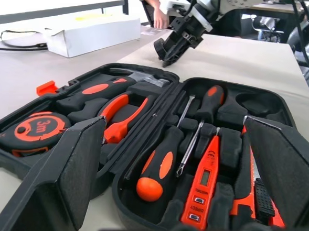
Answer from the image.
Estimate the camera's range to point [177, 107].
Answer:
10.4 inches
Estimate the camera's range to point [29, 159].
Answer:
7.1 inches
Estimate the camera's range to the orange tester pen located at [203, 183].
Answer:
6.6 inches
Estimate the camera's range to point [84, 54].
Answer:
19.8 inches
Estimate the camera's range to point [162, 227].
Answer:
5.3 inches
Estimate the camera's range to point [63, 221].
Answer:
2.5 inches
